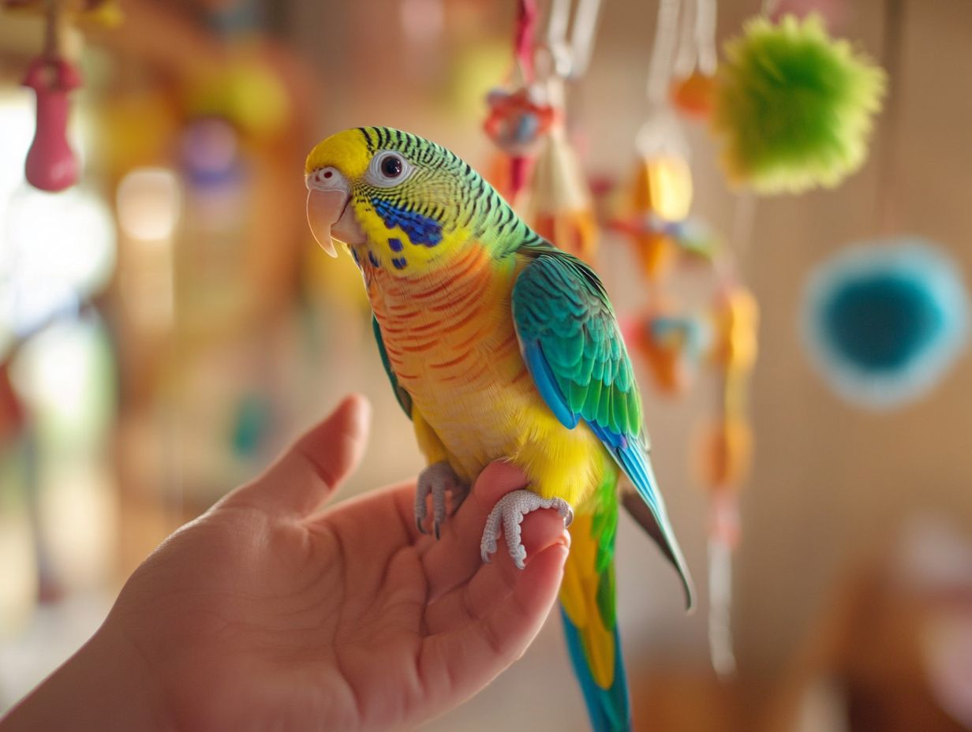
Tell me how far into the scene the pink toy at (51, 125) sits, measured from the camera.
A. 74.6 centimeters
B. 40.2 centimeters
B

Which is further off, the spot at (140, 605) or the spot at (642, 242)?
A. the spot at (140, 605)
B. the spot at (642, 242)
B

For this image, is the green pom pom toy at (794, 105) less than 20 centimeters away from the camera?
A. Yes
B. No
B

dist the green pom pom toy at (794, 105) to the pink toy at (51, 125)?
A. 62.1 centimeters
B. 29.1 centimeters
B

For the log: distance between the spot at (809, 91) and the spot at (465, 328)?
A. 7.7 centimeters
B. 17.3 centimeters
C. 11.5 centimeters
B

